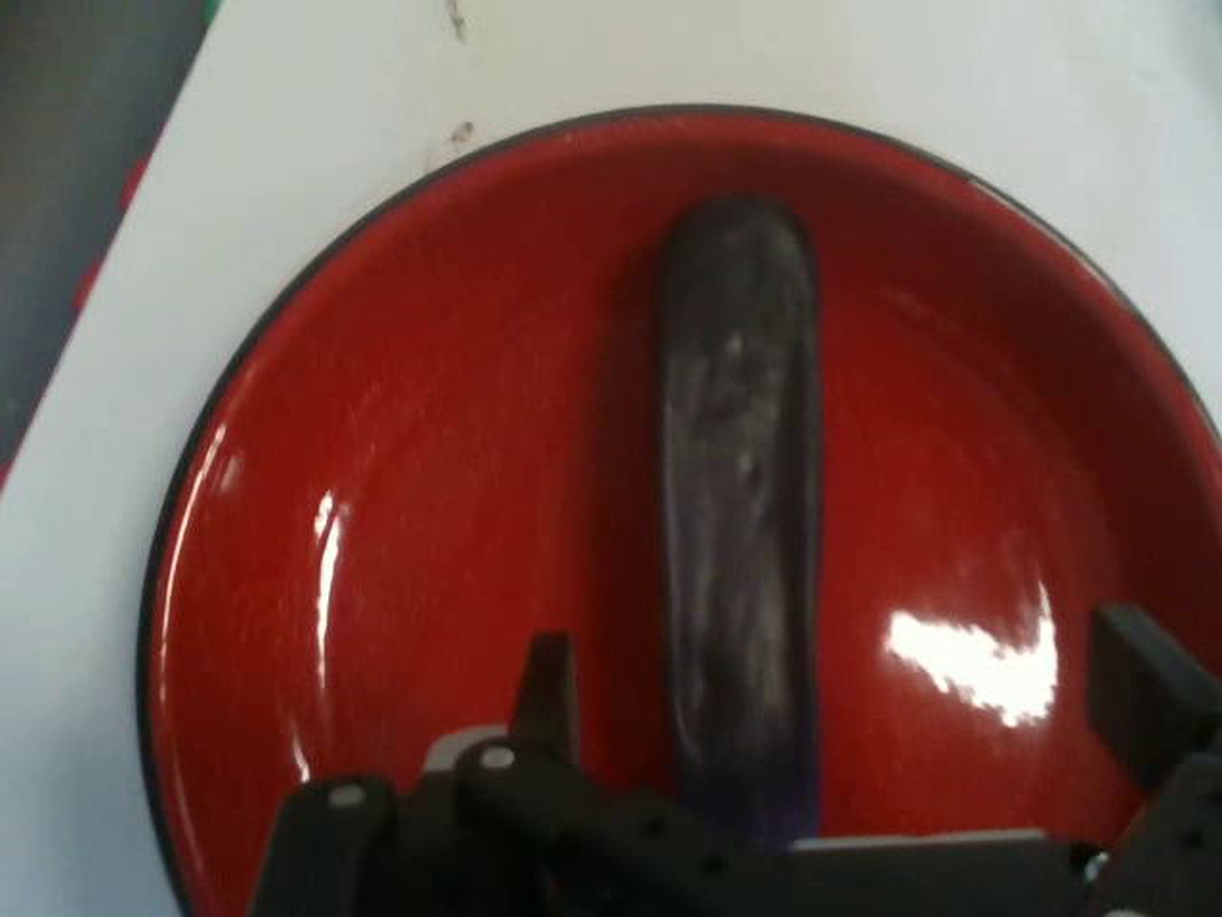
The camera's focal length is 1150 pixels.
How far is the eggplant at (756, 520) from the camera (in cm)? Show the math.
True size ≈ 3.5 cm
Opposite edges: (662, 523), (819, 519)
Size in the image = sqrt((819 - 662)^2 + (523 - 519)^2) = 157 px
Depth = focal length * true size / size in the image = 1150 * 3.5 / 157 = 25.6 cm
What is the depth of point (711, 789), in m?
0.242
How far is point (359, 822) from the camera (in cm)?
11.7
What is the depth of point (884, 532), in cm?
28.4
